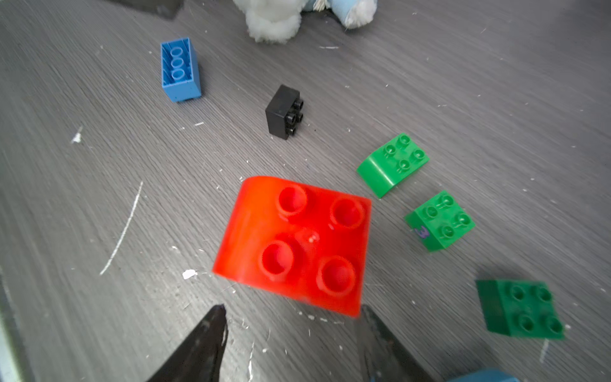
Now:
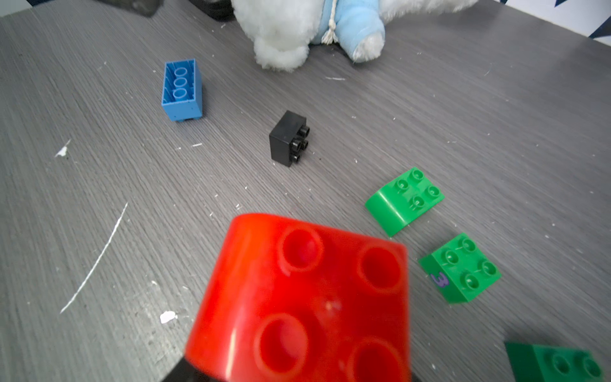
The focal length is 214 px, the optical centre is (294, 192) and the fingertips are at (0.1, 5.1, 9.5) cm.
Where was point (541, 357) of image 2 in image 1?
[502, 288]
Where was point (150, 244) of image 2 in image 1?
[167, 216]
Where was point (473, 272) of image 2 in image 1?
[450, 223]
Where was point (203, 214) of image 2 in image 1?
[211, 187]
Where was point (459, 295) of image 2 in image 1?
[437, 244]
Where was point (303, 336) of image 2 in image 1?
[290, 255]
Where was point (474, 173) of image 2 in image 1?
[461, 135]
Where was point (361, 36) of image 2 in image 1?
[353, 1]
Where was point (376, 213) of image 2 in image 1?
[367, 178]
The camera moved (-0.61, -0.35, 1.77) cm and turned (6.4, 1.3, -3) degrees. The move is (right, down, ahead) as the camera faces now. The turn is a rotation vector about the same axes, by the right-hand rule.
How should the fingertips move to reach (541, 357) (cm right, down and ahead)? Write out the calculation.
Same point in image 1: (502, 288)
Lens distortion: small
Without the rotation = (502, 288) rotated by (-6.4, -1.3, 3) degrees = (499, 327)
Parallax in x = 499 − 541 = -42 px
Pixels from centre = 499 − 294 = 205 px
Depth = (focal length × move right − pixels from centre × move ahead) / parallax = (214 × (-0.61) − 205 × 1.77) / (-42) = (-130.54 − 362.85) / (-42) = -493.39 / (-42) = 11.7 cm
Right of the camera ≈ 13.5 cm
Down from the camera ≈ 8.3 cm
From the fingertips = (right, down, depth) − fingertips = (13.5, 8.3, 11.7) − (0.1, 5.1, 9.5) = (13.4, 3.2, 2.2) cm
Between the fingers? no
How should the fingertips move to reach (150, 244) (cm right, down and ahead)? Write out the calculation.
Same point in image 1: (167, 216)
Lens distortion: small, but non-square pixels can throw off triangulation
Depth by eye ≈ 16.7 cm
Right of the camera ≈ -11.3 cm
Down from the camera ≈ 3.8 cm
From the fingertips = (right, down, depth) − fingertips = (-11.3, 3.8, 16.7) − (0.1, 5.1, 9.5) = (-11.4, -1.3, 7.2) cm
Between the fingers? no
